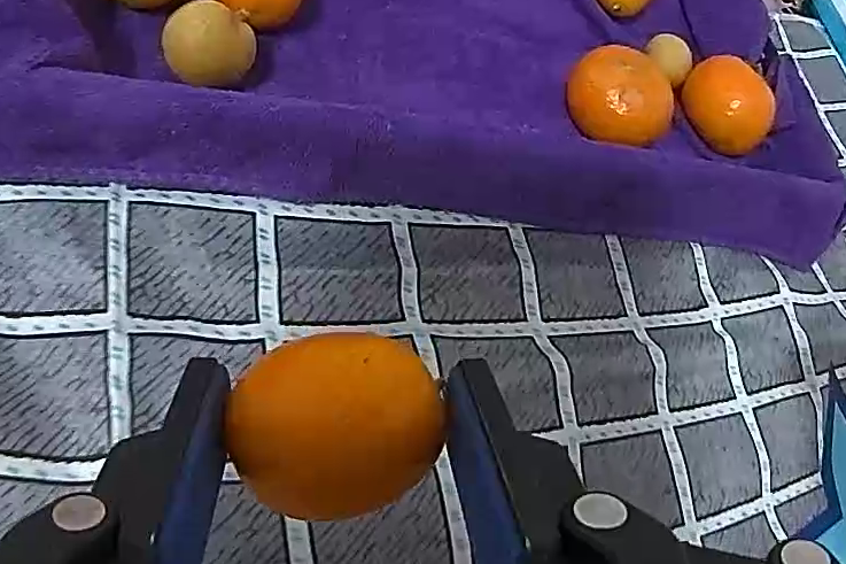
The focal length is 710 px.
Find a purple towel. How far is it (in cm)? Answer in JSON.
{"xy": [437, 137], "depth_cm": 19.8}
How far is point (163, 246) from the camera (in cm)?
18.9
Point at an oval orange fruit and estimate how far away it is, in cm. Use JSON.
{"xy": [339, 422], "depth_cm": 9.9}
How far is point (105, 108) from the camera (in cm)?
17.0
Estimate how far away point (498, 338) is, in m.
0.208
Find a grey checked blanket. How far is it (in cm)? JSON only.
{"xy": [71, 250], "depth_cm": 17.9}
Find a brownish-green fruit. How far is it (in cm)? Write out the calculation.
Position in the image: (207, 43)
Edge pixels: (161, 43), (256, 43)
Size in pixels = 256 - 161 = 95 px
True size ≈ 2.9 cm
Depth = focal length · true size / size in pixels = 710 · 2.9 / 95 = 21.7 cm
